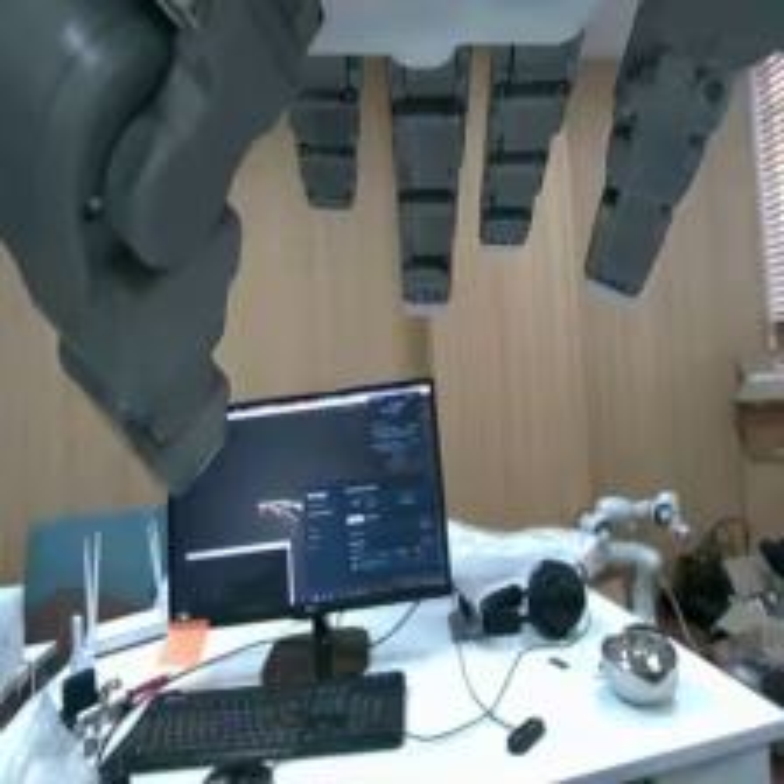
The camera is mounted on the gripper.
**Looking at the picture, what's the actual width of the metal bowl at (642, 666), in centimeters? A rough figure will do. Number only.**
11

